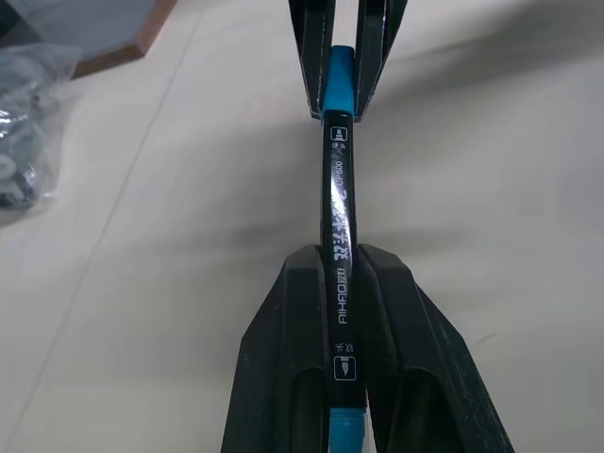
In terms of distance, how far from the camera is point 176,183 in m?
0.283

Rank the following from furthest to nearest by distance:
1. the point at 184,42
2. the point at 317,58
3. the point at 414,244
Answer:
the point at 184,42, the point at 414,244, the point at 317,58

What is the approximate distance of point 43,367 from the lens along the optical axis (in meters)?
0.222

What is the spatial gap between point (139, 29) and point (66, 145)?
18.5 cm

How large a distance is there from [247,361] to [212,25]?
471 mm

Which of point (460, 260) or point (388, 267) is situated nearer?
point (388, 267)

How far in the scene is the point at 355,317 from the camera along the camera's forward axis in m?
0.082

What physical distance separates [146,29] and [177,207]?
1.084 ft

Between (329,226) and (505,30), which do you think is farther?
(505,30)

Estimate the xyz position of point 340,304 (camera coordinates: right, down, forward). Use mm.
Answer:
(9, 17, 84)

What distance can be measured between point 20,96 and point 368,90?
0.424m

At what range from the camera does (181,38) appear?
448mm

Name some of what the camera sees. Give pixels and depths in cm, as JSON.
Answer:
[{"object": "marker", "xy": [339, 218], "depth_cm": 9.7}]

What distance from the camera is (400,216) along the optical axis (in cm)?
19.3

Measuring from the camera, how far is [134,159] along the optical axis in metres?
0.325

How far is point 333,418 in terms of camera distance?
75 mm

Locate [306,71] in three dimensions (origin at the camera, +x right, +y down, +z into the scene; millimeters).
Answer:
(1, -50, 119)

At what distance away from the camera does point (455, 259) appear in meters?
0.171
